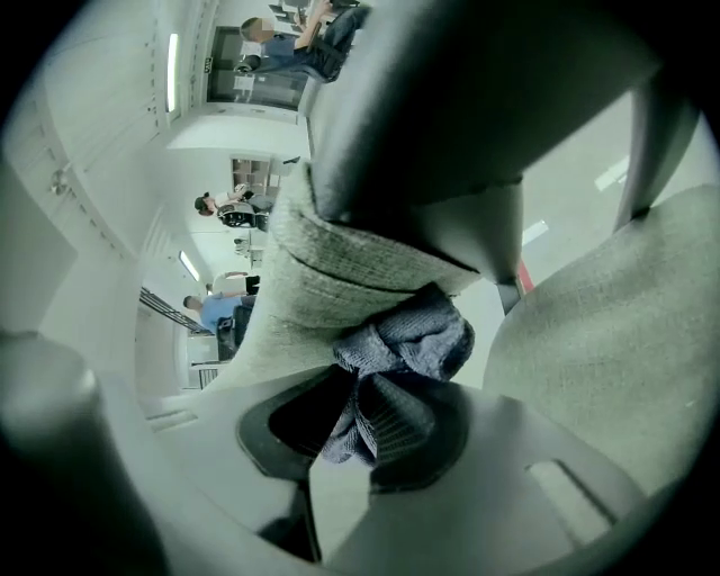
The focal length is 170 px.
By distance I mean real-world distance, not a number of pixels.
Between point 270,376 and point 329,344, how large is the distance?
61mm

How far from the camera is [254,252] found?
332.0 cm

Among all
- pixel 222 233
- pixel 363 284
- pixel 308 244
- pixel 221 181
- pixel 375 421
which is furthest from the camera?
pixel 222 233

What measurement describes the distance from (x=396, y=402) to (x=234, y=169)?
3.072 meters

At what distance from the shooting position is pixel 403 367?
0.086 meters

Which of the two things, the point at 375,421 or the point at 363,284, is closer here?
the point at 363,284

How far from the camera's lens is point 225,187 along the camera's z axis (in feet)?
6.796

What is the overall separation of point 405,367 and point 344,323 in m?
0.041

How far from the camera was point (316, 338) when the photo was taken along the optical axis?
0.323 feet

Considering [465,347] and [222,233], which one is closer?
[465,347]

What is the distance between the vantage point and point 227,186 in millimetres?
2071

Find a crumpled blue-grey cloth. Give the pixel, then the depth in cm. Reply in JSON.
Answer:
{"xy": [404, 334], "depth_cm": 8.6}

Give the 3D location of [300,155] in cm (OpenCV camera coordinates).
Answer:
(-80.7, -184.1, 206.5)

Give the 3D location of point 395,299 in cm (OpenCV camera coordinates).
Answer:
(1.9, 0.8, 8.1)

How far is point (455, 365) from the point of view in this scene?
0.078m

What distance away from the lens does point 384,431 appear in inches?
2.89

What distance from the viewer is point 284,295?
6.6cm
